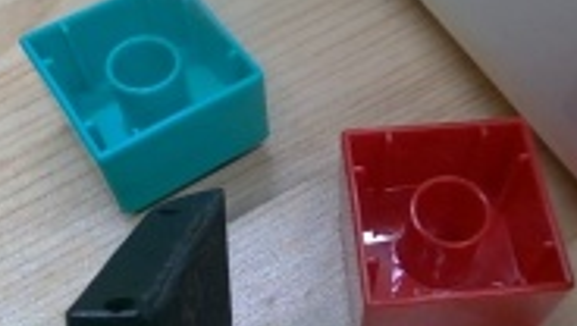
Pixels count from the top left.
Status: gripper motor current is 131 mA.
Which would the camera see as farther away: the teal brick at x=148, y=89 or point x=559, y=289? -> the teal brick at x=148, y=89
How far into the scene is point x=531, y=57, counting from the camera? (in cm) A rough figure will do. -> 11 cm
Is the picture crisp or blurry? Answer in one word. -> Blurry
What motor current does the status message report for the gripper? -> The reported gripper motor current is 131 mA.
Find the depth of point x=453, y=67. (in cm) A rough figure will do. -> 15 cm
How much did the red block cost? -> I can't tell the price of the red block from a photo.
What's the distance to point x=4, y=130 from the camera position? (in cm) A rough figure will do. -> 14 cm
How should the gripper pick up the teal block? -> Grip it gently by two opposite outer walls and lift it straight up.
